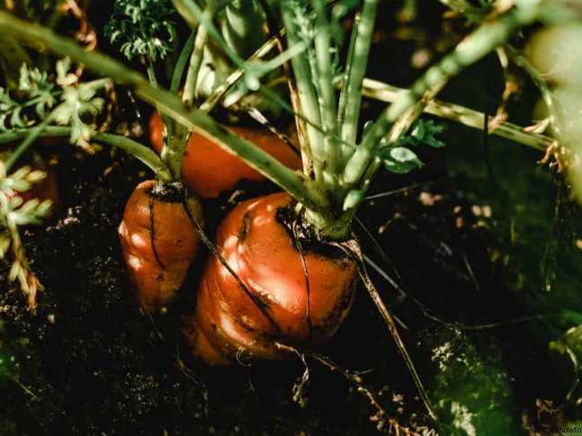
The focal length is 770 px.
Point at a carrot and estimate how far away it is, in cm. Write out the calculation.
Pixel: (268, 287)
Endpoints: (196, 355), (316, 241)
Size in the image = √((316 − 196)² + (355 − 241)²) = 166 px
Physical size ≈ 4.7 cm
Depth = focal length × physical size ÷ size in the image = 770 × 4.7 ÷ 166 = 21.8 cm
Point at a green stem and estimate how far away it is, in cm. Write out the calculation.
Pixel: (457, 114)
Endpoints: (339, 84), (550, 144)
Size in the image = √((550 − 339)² + (144 − 84)²) = 219 px
Physical size ≈ 6.3 cm
Depth = focal length × physical size ÷ size in the image = 770 × 6.3 ÷ 219 = 22.2 cm
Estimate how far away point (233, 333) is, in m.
0.232
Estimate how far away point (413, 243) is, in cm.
27.0
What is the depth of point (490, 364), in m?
0.246
